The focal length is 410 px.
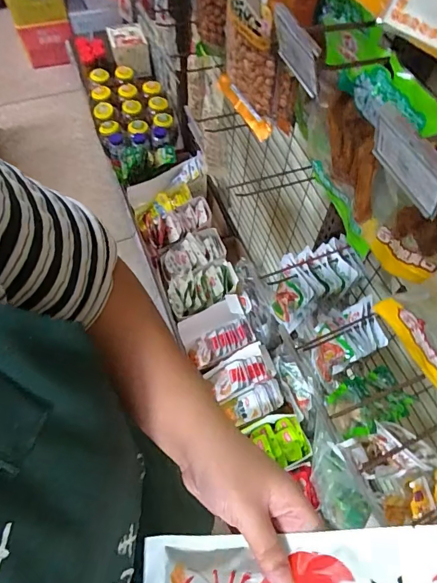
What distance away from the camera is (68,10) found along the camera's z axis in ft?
5.09

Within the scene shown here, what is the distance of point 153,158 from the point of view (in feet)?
4.38

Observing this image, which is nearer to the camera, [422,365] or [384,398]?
[422,365]

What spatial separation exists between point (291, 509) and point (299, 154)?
70.6 cm

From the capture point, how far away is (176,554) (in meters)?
0.31

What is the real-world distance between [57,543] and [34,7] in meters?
1.84

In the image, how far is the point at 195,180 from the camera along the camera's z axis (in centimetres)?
133.0

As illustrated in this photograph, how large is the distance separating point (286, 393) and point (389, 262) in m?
0.69

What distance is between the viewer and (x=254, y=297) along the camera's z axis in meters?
1.17

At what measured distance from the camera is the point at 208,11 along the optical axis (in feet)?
1.93

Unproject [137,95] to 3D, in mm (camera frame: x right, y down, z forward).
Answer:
(-286, -712, 1470)

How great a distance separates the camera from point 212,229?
1235mm

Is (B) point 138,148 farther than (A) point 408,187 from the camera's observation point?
Yes

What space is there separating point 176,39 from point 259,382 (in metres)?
0.84

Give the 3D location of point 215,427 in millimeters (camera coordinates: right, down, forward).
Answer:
(0, 100, 308)

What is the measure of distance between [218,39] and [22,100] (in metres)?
1.50

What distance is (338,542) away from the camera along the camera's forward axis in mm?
269

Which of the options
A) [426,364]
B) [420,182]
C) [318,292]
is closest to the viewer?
[420,182]

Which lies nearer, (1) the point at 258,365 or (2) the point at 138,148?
(1) the point at 258,365

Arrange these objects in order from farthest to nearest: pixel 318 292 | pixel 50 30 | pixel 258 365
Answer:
pixel 50 30
pixel 258 365
pixel 318 292

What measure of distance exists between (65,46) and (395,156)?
5.782 feet

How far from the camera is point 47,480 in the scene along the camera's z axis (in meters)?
0.21

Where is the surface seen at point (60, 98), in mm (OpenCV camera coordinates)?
(-635, -791, 1679)
